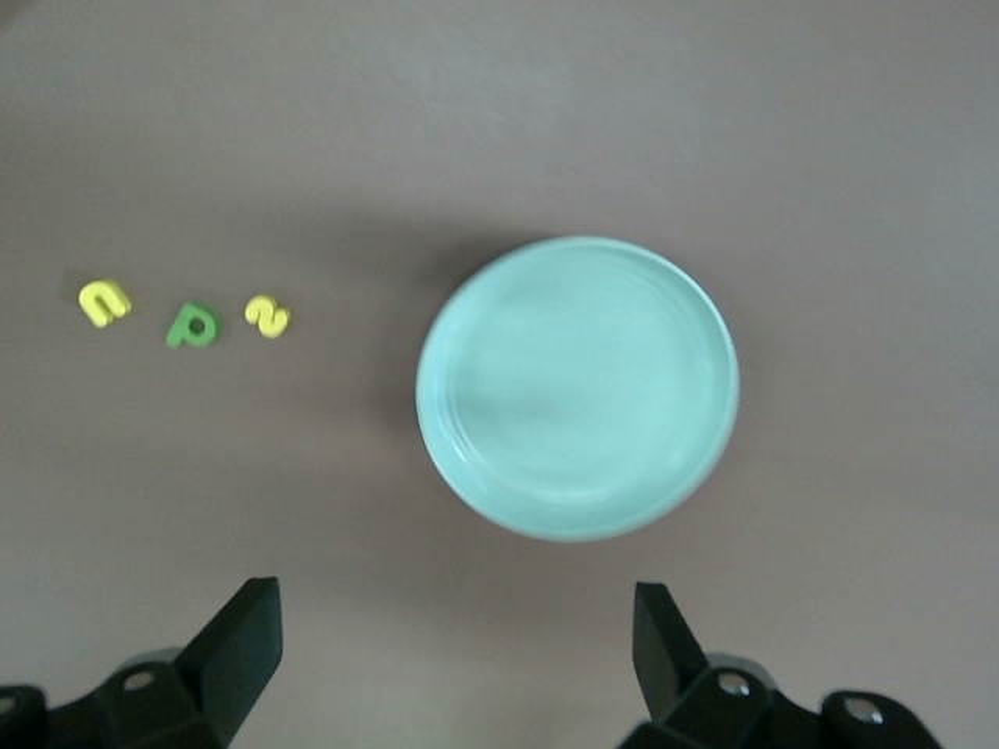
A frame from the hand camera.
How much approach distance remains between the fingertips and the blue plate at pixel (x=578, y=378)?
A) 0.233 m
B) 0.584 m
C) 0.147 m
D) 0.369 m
A)
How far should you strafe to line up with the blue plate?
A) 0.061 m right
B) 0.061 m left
A)
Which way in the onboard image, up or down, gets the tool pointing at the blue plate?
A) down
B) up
B)
